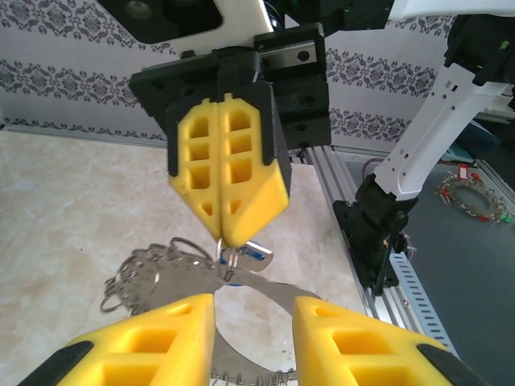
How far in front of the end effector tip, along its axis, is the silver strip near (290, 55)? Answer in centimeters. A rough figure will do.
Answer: 10 centimeters
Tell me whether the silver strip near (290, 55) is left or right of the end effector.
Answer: right
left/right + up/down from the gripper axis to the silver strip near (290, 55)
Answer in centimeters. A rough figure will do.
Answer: right 2 centimeters and up 7 centimeters
